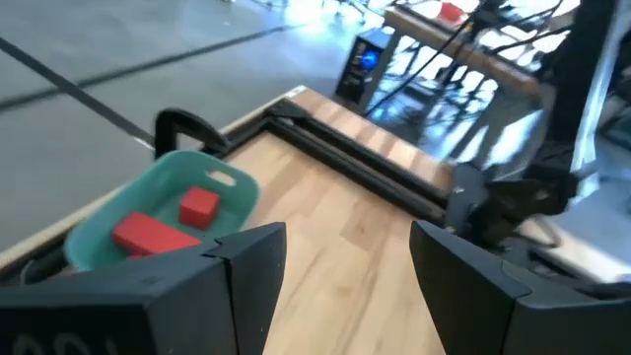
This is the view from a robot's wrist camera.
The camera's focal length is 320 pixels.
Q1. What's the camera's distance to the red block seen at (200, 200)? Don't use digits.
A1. three hundred twenty-nine millimetres

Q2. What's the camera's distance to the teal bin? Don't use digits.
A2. three hundred thirty-seven millimetres

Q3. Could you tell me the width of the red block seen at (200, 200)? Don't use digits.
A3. thirty-six millimetres

